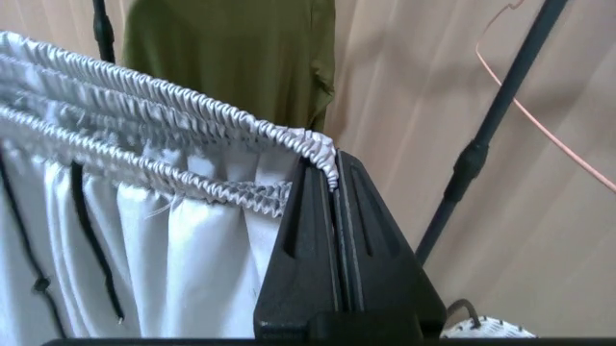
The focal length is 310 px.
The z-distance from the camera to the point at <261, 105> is 68.1 centimeters.
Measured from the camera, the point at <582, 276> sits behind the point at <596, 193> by 11.2 centimeters.
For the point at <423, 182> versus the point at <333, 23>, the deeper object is the point at <423, 182>.
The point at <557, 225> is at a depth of 64.6 centimeters.
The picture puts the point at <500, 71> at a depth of 52.5 centimeters.
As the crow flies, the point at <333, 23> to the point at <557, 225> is 62.0 centimeters.
